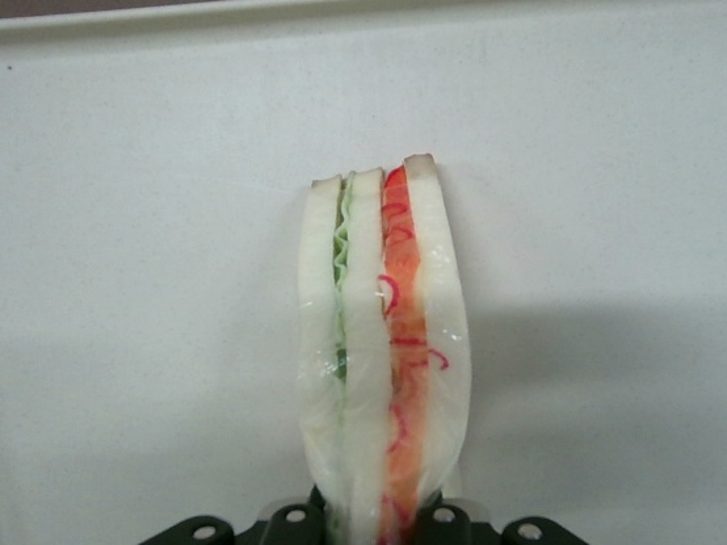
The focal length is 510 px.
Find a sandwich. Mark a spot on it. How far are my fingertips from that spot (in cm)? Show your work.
Where the fingertips would meet: pixel (385, 476), depth ≈ 16.3 cm
Sandwich: pixel (382, 347), depth ≈ 14.5 cm
Ahead = object depth - fingertip depth = 14.5 - 16.3 = -1.8 cm
Right of the fingertips ≈ 0.1 cm
Down from the fingertips ≈ -4.3 cm
Straight-line distance = √(ahead² + right² + down²) = √((-1.8)² + 0.1² + (-4.3)²) = 4.7 cm
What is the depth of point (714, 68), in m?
0.19
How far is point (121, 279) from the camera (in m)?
0.20
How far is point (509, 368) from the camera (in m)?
0.21
